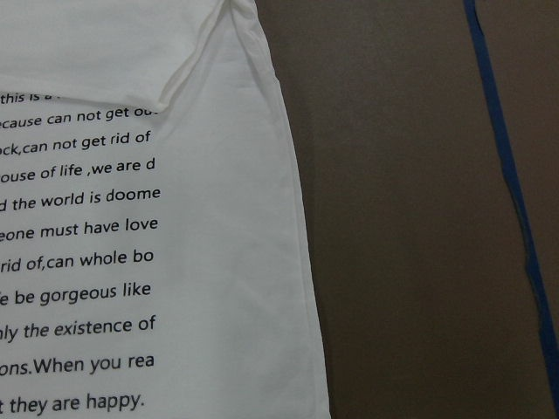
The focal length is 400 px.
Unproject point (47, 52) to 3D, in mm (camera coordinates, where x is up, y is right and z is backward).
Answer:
(125, -188, -324)

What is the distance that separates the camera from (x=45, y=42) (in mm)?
328

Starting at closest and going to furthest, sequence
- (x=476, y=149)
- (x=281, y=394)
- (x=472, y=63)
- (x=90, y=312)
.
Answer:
(x=281, y=394) < (x=90, y=312) < (x=476, y=149) < (x=472, y=63)

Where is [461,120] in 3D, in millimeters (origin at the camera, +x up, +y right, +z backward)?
(64, 132, -295)

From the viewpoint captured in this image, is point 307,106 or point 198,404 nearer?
point 198,404

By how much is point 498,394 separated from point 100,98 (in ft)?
1.114

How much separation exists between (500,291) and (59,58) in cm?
36.7

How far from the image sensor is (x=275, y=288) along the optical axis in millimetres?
264

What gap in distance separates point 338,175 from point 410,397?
0.149 metres

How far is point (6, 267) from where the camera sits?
276 millimetres

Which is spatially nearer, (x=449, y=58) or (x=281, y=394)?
(x=281, y=394)

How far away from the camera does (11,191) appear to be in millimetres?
293

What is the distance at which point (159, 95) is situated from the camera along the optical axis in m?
0.309

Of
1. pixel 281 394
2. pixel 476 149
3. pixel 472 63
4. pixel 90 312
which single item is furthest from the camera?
pixel 472 63

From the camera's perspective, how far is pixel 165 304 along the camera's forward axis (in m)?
0.265

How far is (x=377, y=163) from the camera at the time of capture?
0.288 metres

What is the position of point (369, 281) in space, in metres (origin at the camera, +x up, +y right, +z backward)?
(-0.048, 0.058, -0.264)

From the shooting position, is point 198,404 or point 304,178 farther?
point 304,178

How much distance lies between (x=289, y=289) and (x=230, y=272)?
0.041 metres

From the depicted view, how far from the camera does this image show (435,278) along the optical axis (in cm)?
26.2

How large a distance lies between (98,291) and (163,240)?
0.054 metres

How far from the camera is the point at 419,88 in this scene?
304 millimetres
